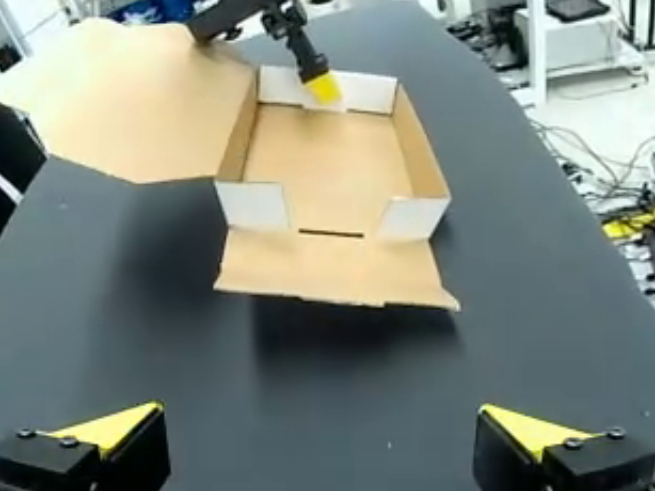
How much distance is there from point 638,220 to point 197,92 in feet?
4.166

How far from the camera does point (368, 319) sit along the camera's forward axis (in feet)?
0.940

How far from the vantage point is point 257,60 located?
64.6cm

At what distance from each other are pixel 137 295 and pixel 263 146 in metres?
0.168

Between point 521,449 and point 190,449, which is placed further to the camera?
point 190,449

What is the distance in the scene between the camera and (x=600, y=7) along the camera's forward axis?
1462mm

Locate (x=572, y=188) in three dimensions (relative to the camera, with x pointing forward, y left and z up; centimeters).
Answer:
(31.1, -19.0, 4.4)

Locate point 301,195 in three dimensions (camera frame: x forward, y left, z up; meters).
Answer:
(0.335, 0.019, 0.038)

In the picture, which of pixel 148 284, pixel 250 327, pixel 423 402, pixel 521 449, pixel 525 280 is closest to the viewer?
pixel 521 449

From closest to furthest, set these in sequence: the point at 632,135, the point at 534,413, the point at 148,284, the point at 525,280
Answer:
1. the point at 534,413
2. the point at 525,280
3. the point at 148,284
4. the point at 632,135

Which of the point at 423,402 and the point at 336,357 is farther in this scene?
the point at 336,357

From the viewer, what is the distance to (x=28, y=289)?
0.418m

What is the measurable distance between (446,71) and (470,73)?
29mm

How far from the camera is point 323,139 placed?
0.394 m

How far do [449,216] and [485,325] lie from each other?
0.319 feet

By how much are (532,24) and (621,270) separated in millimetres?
1520

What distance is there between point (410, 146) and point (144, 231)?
265 millimetres

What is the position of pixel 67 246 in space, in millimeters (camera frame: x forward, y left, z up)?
(448, 293, 0)

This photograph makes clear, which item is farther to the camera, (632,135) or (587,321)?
(632,135)

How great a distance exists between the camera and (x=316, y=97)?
0.424 metres

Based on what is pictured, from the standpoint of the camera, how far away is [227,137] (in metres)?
0.302

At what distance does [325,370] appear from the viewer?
269 mm

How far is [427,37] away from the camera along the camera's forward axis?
1.823ft
